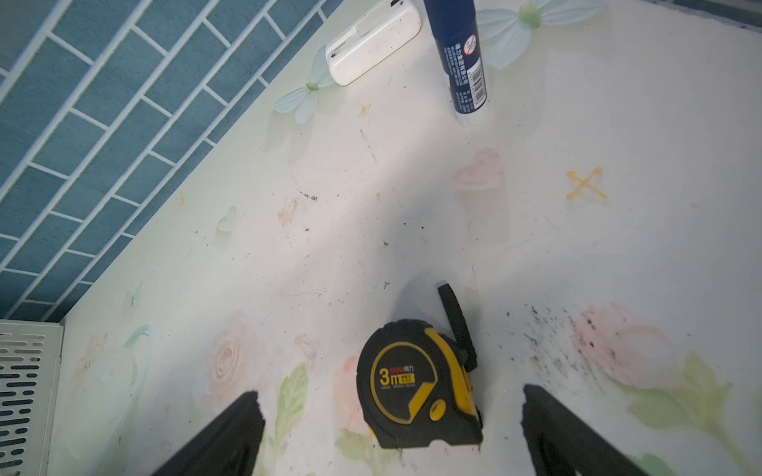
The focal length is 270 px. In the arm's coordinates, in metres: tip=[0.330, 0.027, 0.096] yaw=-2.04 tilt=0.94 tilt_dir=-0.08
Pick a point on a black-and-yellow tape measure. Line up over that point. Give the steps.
Black-and-yellow tape measure: at (412, 382)
Where the gripper would land: (434, 387)
Gap right in the image ≈ -0.012 m
Gap up in the image ≈ 0.002 m
Image right, in the arm's axes = (cos(yaw), sin(yaw)) = (cos(-2.04), sin(-2.04)) = (-0.452, -0.892)
Image up, in the arm's axes = (-sin(yaw), cos(yaw)) = (0.892, -0.452)
Move = gap right × image right + gap up × image up = -0.012 × (-0.452, -0.892) + 0.002 × (0.892, -0.452) = (0.007, 0.010) m
New position = tip + move = (0.330, 0.027) + (0.007, 0.010) = (0.337, 0.037) m
Distance to move = √(0.007² + 0.010²) = 0.012 m
Lined up before moving (within 0.02 m)? 0.012 < 0.02, so yes
